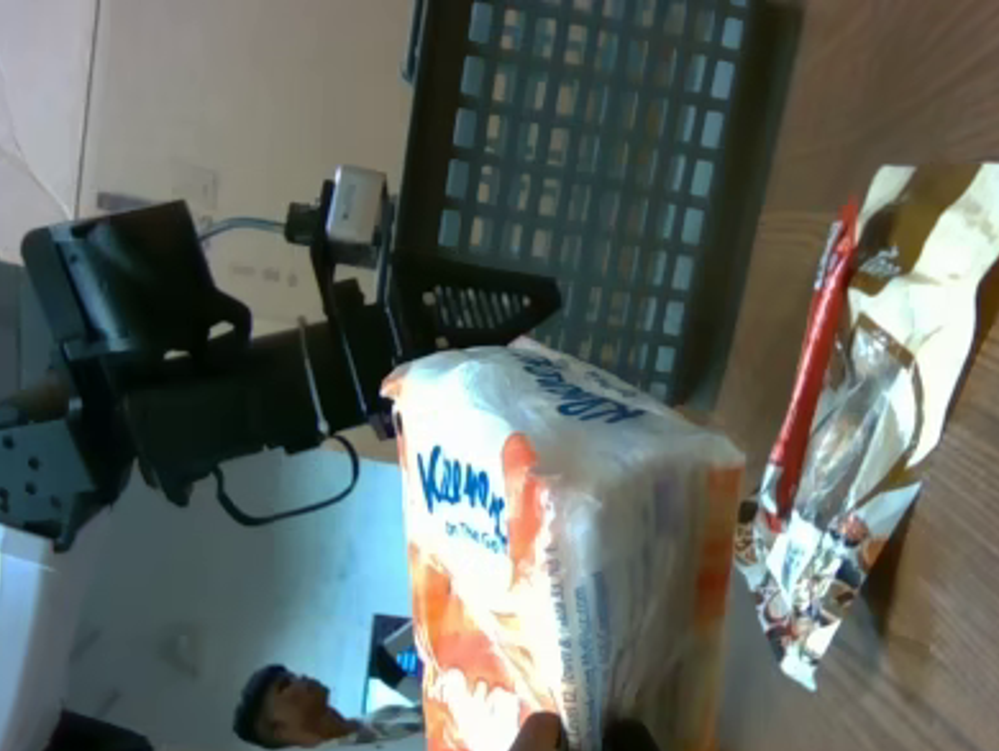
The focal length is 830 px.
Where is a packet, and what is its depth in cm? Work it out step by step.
Pixel: (918, 242)
Edge pixels: (763, 632), (954, 168)
Size in the image = √((954 - 763)² + (632 - 168)²) = 502 px
Actual size ≈ 21.9 cm
Depth = focal length · actual size / size in the image = 830 · 21.9 / 502 = 36.2 cm
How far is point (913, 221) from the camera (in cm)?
35.1
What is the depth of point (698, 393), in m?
0.696
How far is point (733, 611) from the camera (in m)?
0.552
